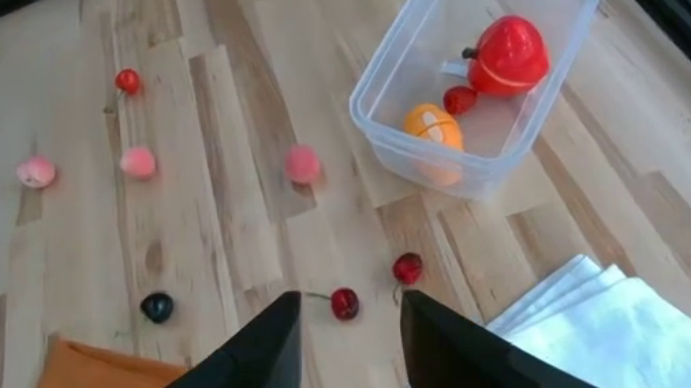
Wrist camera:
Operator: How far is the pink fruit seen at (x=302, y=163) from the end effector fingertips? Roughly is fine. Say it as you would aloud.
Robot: two hundred seventy-five millimetres
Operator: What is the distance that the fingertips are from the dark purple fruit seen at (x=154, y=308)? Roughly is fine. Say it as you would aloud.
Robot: two hundred eighty-five millimetres
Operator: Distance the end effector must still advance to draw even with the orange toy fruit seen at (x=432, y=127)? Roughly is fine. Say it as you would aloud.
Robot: two hundred forty-nine millimetres
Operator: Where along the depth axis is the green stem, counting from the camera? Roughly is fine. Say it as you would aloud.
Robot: three hundred forty-seven millimetres
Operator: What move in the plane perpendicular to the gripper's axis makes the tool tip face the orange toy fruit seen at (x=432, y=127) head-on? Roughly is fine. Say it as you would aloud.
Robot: right seventy-eight millimetres / up twelve millimetres
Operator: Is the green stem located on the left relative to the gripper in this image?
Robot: no
